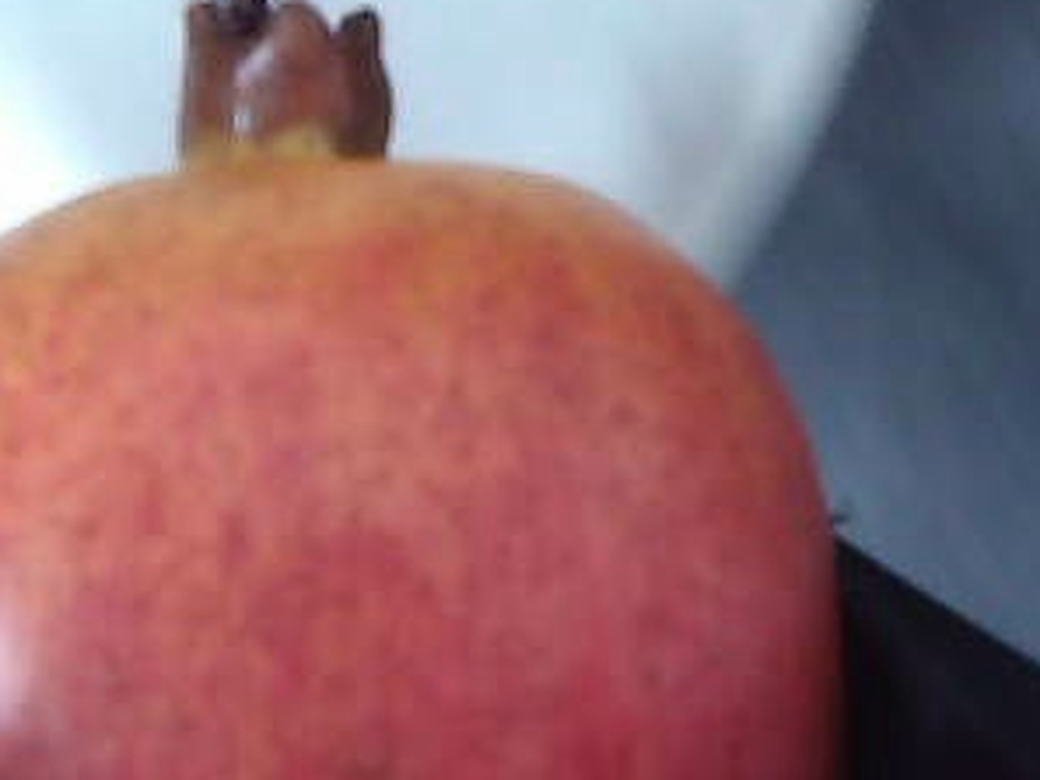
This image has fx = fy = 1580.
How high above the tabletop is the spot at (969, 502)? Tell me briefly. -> It's 0.0 cm up.
